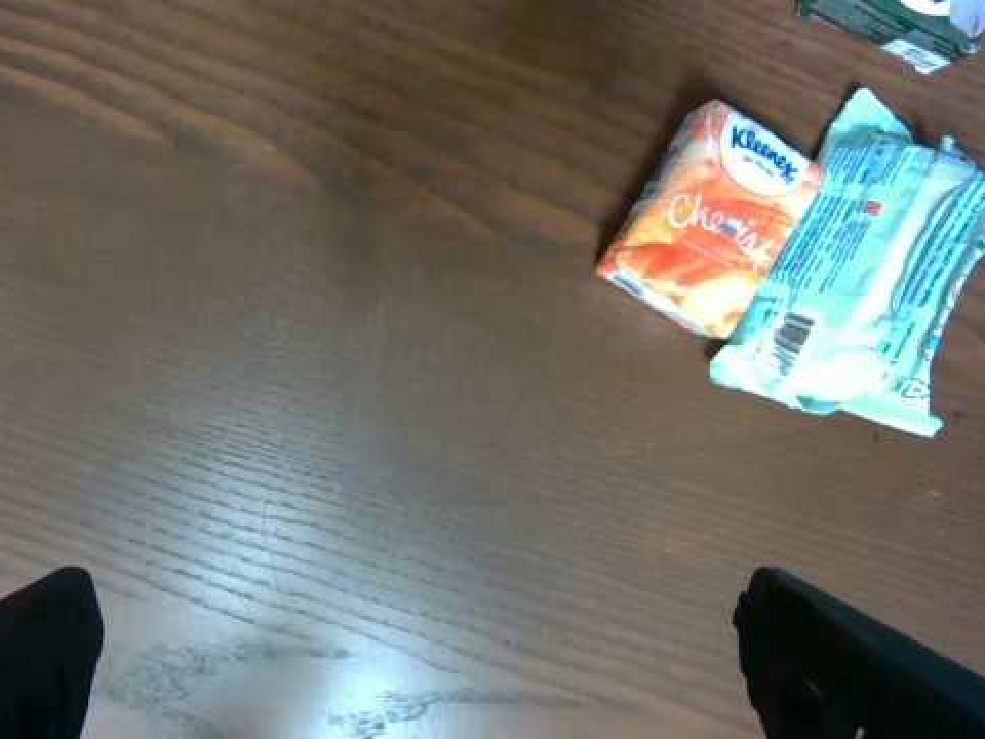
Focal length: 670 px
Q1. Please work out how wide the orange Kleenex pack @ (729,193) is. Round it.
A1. Close to 2 in.

